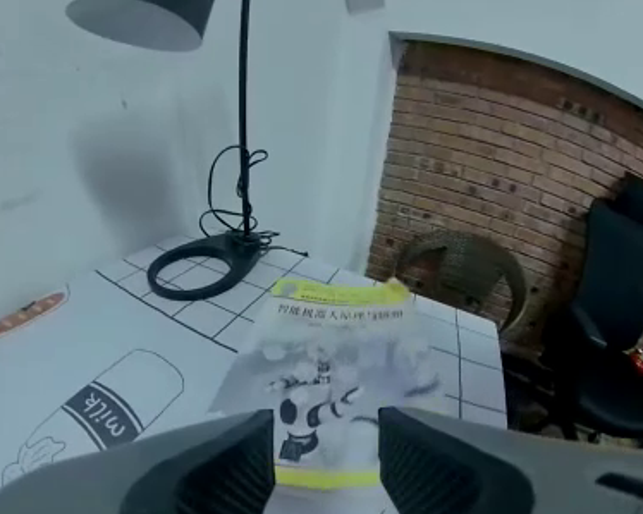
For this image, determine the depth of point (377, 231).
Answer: Maybe 134.5 centimetres.
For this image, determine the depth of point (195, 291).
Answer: Maybe 33.1 centimetres.
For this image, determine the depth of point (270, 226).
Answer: Maybe 83.8 centimetres.
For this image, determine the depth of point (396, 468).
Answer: Maybe 7.2 centimetres.
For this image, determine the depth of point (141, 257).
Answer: Maybe 41.1 centimetres.
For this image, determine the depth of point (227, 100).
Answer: Maybe 53.9 centimetres.
